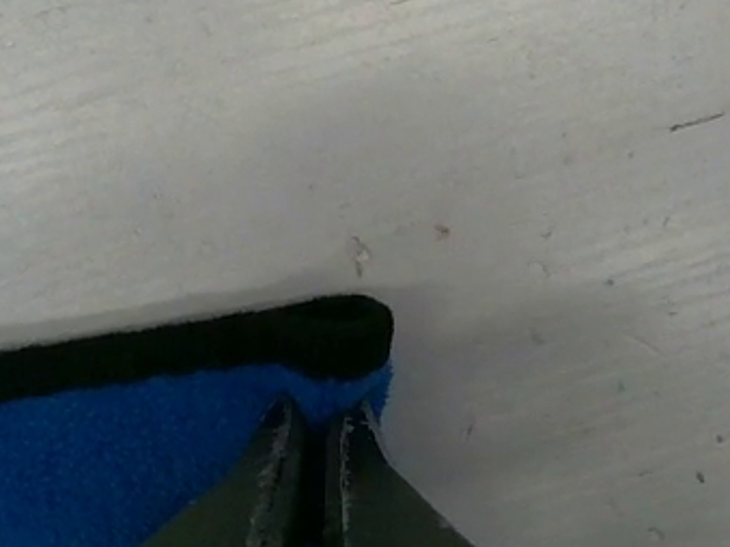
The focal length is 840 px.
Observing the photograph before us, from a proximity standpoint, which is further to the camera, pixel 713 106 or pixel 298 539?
pixel 713 106

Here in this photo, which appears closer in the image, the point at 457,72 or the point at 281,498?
the point at 281,498

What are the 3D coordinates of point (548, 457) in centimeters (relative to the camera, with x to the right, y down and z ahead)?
(3.4, 3.4, 15.6)

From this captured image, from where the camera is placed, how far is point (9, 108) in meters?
0.144

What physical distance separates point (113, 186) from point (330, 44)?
0.045 m

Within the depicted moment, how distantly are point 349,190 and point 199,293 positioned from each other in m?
0.033

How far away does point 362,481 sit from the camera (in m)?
0.102

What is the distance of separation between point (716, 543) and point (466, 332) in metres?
0.065

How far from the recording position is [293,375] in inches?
5.71

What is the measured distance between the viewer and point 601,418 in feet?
0.508

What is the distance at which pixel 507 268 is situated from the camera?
14.9 centimetres

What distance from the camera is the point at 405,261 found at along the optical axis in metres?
0.149

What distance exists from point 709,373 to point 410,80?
0.250ft

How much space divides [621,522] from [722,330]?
0.041 m

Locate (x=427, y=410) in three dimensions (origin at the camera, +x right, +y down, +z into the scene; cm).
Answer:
(1.1, 2.5, 15.4)

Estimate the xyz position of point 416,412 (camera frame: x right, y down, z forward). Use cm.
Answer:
(0.9, 2.6, 15.5)

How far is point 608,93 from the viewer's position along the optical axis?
0.470ft

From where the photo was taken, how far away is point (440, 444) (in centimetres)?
15.6

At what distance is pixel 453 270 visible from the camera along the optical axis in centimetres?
14.9

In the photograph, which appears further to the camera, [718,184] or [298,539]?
[718,184]

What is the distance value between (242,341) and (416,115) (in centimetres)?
4.9
